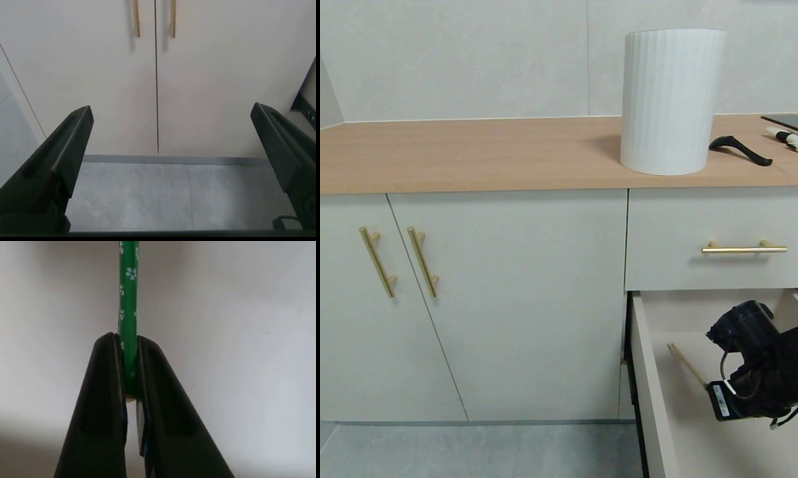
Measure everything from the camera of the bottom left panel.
In the real scene, pixel (x=61, y=312) and pixel (x=256, y=378) are separated by 14.6 centimeters, point to point.
Looking through the camera, pixel (x=188, y=379) is about 22.6 centimeters away.
Relative to the camera, pixel (x=256, y=378) sits at a depth of 22.9 centimeters.
The distance from the camera to pixel (x=219, y=374) is 22.7 centimeters.
